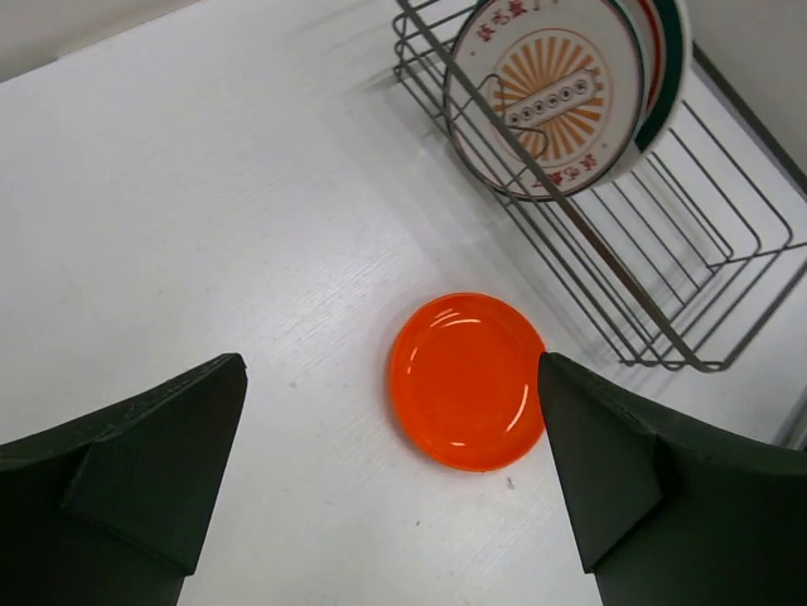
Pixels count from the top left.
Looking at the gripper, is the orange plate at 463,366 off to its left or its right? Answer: Right
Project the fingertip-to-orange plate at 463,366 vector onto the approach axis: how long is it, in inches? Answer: 5.8 inches
